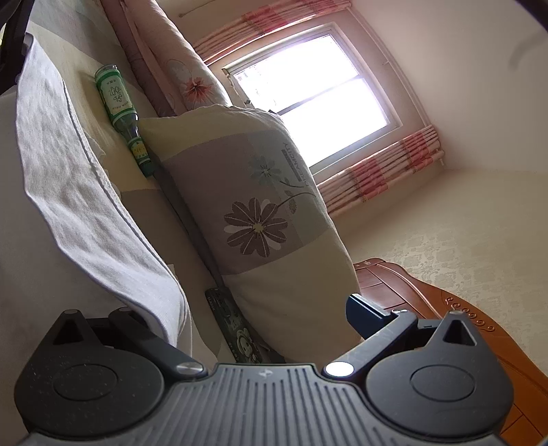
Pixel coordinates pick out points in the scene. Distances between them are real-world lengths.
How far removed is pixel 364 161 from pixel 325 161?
39.0 cm

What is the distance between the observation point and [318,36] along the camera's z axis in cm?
211.7

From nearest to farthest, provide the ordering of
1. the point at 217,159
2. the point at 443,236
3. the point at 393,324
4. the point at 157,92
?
1. the point at 393,324
2. the point at 217,159
3. the point at 157,92
4. the point at 443,236

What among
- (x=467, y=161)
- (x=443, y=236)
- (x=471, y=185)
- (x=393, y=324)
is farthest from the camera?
(x=467, y=161)

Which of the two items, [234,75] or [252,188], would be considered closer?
[252,188]

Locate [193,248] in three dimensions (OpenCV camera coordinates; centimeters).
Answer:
(-10.7, 1.9, 37.2)

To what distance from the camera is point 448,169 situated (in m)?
2.23

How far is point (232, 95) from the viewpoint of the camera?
2.19 m

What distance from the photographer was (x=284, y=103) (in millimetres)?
2340

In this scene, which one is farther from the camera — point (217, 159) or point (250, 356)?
point (217, 159)

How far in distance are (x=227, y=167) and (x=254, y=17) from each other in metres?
2.52

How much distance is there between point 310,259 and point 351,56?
9.102 ft

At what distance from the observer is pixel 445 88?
5.615 feet

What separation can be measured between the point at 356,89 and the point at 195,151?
8.429 feet

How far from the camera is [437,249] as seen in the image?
131.7 centimetres

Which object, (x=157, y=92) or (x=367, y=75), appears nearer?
(x=157, y=92)

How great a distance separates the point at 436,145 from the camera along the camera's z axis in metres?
2.17

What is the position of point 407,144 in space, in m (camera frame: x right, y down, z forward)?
(1.440, -0.924, 2.175)

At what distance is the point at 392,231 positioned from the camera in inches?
74.53

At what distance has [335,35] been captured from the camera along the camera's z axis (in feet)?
6.93

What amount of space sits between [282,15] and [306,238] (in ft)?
8.46

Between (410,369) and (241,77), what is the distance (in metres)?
2.79

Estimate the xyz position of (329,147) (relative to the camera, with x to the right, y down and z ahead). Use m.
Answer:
(0.661, -0.894, 2.433)
